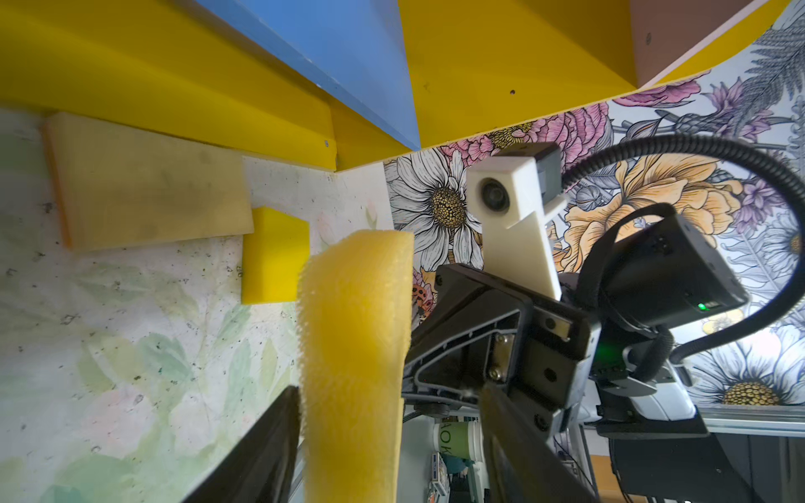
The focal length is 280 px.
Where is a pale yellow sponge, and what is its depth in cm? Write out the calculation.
Pixel: (345, 405)
Edges: (301, 365), (402, 368)
Size in pixels = √((402 − 301)² + (368 − 365)²) = 101 px
Actual size ≈ 3.2 cm
Depth = focal length × actual size ÷ size in pixels = 280 × 3.2 ÷ 101 = 8.9 cm
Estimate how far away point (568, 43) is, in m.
0.331
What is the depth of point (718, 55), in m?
0.284
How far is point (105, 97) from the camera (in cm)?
17.4
